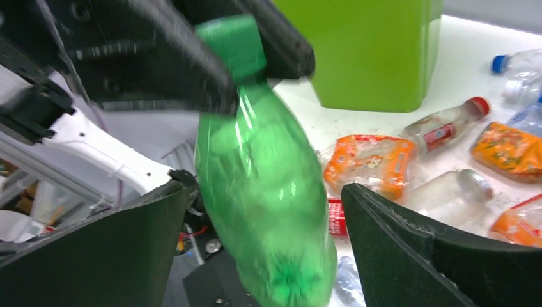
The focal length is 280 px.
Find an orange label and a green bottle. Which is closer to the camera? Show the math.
Orange label: at (507, 149), depth ≈ 40.0 cm
Green bottle: at (258, 169), depth ≈ 10.8 cm
Compare the depths: 10.8 < 40.0
Closer: green bottle
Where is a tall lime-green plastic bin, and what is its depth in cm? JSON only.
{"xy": [371, 36], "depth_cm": 46.0}
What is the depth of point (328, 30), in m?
0.48
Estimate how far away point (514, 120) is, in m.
0.43
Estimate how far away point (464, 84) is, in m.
0.56
